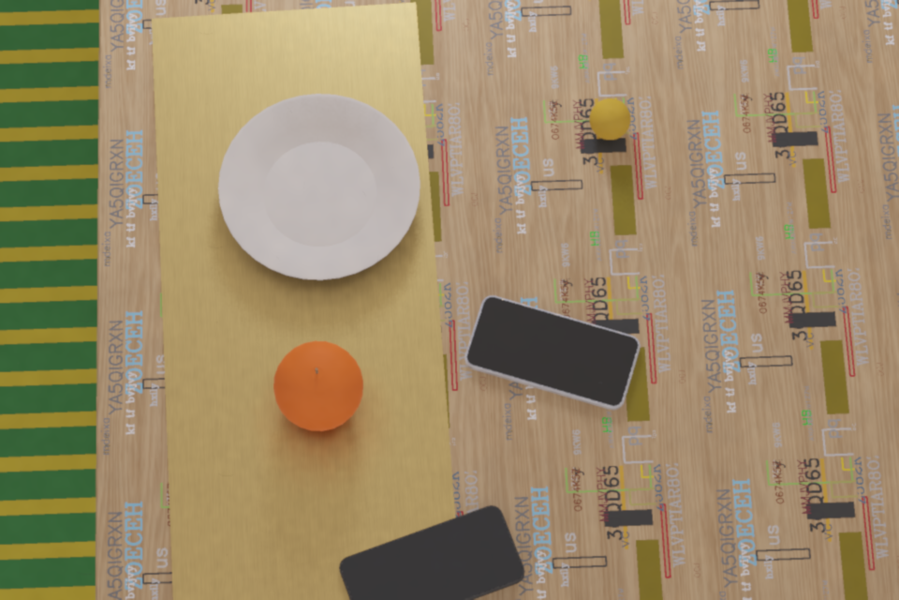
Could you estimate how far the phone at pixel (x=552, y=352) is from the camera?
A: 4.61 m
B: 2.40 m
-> B
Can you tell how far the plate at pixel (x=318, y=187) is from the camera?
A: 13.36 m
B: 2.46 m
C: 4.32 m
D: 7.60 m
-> B
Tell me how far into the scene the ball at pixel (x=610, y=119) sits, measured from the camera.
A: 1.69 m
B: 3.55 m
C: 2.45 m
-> C
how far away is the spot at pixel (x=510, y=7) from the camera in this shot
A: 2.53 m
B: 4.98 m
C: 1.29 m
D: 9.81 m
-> A
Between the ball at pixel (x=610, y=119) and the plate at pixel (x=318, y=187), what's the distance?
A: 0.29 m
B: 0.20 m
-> A
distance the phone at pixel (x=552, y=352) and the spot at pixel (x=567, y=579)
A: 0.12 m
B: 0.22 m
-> B
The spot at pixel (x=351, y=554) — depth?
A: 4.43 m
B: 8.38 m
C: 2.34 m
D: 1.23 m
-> C
